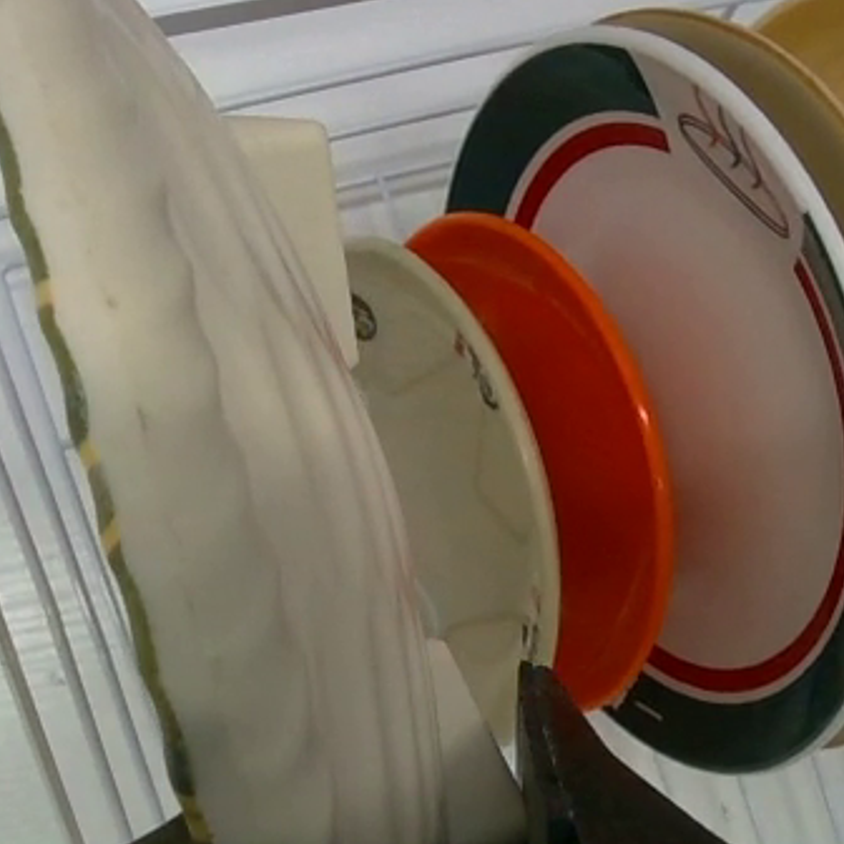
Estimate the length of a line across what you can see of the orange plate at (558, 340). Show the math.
Physical size ≈ 12.1 cm
Edge pixels: (493, 216), (645, 657)
Apparent size = sqrt((645 - 493)^2 + (657 - 216)^2) = 466 px
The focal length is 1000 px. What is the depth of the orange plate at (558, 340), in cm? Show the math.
Depth = focal length * physical size / apparent size = 1000 * 12.1 / 466 = 26.0 cm
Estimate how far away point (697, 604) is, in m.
0.28
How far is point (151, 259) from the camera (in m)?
0.07
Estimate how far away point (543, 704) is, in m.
0.12
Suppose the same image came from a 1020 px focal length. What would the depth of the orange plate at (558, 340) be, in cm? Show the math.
Depth = focal length * physical size / apparent size = 1020 * 12.1 / 466 = 26.5 cm
